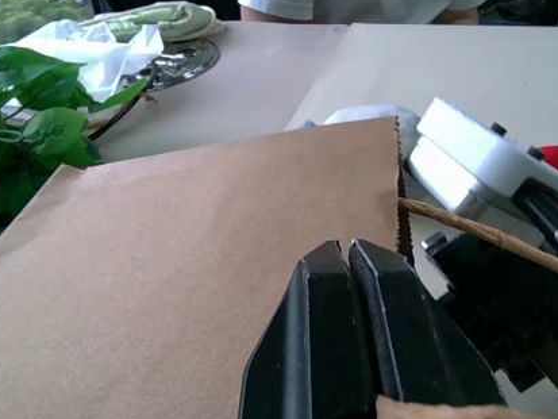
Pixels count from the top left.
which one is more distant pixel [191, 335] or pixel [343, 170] pixel [343, 170]
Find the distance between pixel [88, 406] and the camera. 12.1 cm
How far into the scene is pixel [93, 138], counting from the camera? 48.5 cm
